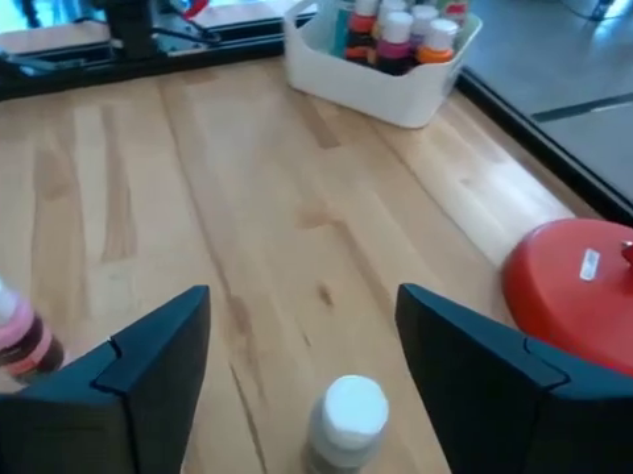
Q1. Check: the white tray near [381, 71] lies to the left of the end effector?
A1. Nope

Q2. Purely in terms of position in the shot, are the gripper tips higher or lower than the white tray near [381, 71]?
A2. The gripper tips are lower in the shot.

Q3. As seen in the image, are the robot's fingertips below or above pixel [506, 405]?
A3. The robot's fingertips appear above pixel [506, 405] in the image.

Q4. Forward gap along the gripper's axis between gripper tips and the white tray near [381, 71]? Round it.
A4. Looks like 39 cm.

